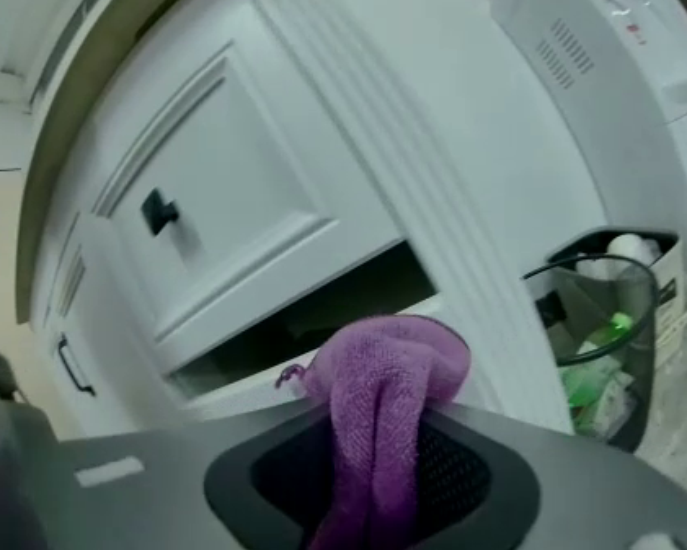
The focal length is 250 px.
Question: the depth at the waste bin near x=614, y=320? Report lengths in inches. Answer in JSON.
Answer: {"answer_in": 9.1}

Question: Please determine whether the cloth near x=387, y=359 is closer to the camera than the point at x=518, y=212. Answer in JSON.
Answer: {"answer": true}

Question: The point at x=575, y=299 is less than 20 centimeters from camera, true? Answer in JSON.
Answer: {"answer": false}

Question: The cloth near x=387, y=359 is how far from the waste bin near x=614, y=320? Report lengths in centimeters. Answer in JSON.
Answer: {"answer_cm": 40.5}

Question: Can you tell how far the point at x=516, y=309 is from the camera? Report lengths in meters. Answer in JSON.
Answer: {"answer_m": 0.132}

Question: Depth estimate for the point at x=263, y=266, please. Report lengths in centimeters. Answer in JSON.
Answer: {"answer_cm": 17.1}

